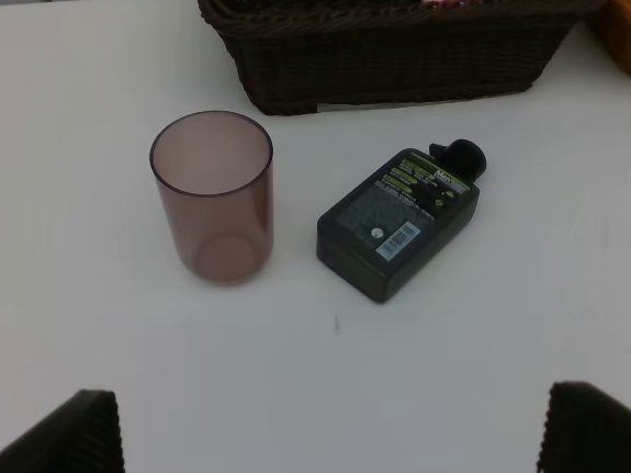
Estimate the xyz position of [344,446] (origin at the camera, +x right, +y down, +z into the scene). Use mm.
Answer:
(16, 118, 374)

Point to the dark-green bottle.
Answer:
(397, 222)

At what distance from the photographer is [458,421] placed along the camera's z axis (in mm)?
387

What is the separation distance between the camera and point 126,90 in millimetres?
554

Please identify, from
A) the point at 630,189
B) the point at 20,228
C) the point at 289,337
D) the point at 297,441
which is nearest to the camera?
the point at 297,441

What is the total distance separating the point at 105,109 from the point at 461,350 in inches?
13.19

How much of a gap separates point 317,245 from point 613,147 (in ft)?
0.88

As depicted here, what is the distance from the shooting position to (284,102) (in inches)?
20.86

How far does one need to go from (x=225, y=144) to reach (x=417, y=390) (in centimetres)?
19.0

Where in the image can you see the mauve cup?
[214, 194]

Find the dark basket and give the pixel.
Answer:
(395, 56)

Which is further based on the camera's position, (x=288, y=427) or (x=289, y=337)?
(x=289, y=337)

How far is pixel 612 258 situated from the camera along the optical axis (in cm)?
46.9

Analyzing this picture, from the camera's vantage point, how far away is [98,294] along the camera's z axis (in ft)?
1.41

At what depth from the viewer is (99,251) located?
1.476 ft

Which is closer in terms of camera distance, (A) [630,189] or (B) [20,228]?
(B) [20,228]

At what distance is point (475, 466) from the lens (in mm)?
371

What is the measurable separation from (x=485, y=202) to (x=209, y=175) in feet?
0.68

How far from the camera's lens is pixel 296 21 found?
0.45 m

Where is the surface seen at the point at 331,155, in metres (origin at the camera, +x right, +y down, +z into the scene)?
(0.013, -0.063, 0.519)
